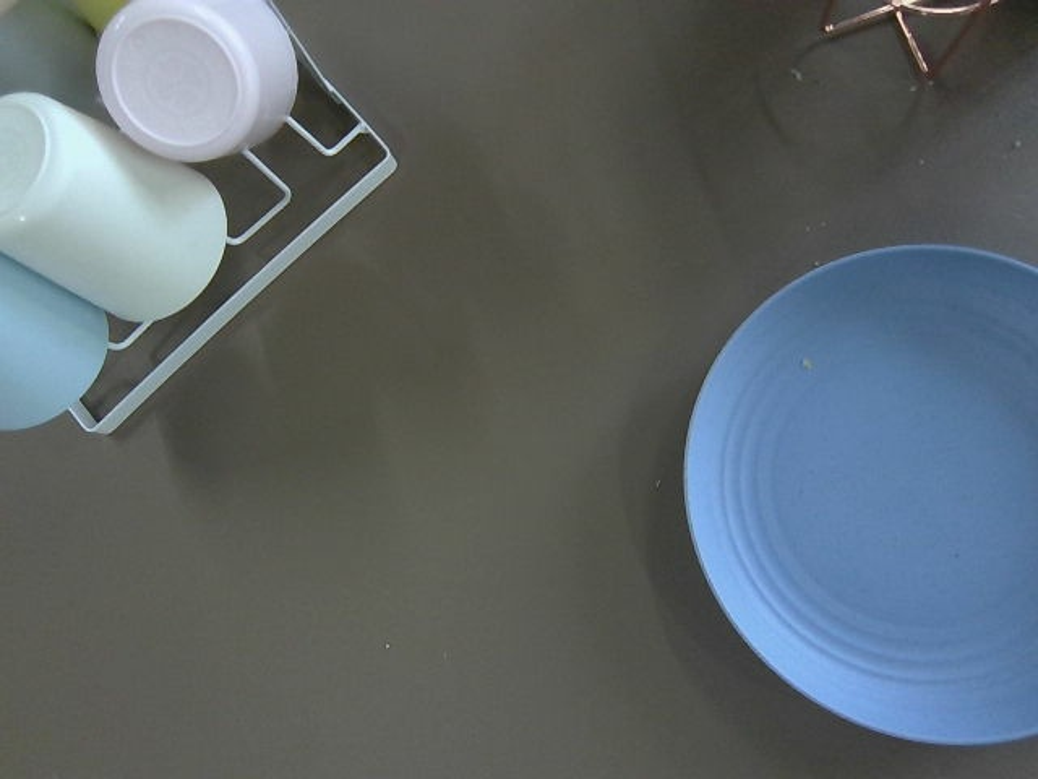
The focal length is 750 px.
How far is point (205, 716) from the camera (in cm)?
39.7
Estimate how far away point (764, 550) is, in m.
0.368
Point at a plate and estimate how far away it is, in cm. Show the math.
Position in the image: (863, 450)
Endpoints: (861, 253), (861, 723)
Span in pixels = 723 - 253 = 470 px
Actual span ≈ 21.6 cm
Depth = focal length × actual span / span in pixels = 750 × 21.6 / 470 = 34.5 cm
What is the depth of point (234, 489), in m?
0.414
